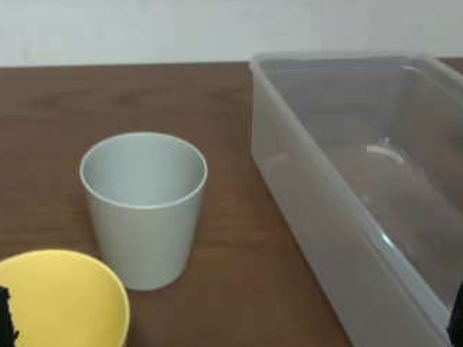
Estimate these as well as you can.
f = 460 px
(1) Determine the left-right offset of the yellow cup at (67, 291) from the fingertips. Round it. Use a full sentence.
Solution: The TCP must translate sideways to align with the yellow cup at (67, 291), by 0.08 metres to the left.
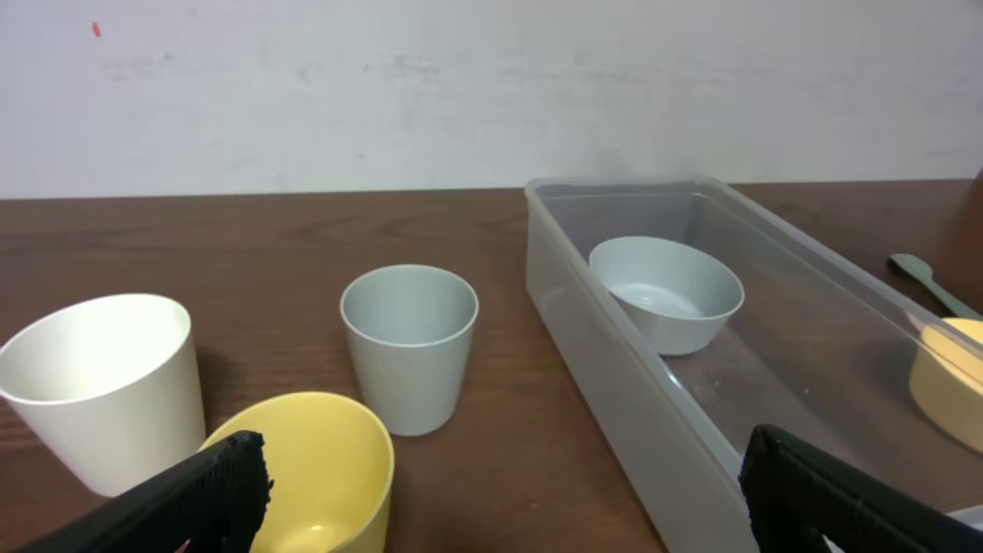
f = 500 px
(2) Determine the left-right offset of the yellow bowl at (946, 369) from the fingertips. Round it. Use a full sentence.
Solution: The TCP must translate sideways to align with the yellow bowl at (946, 369), by 0.25 metres to the right.
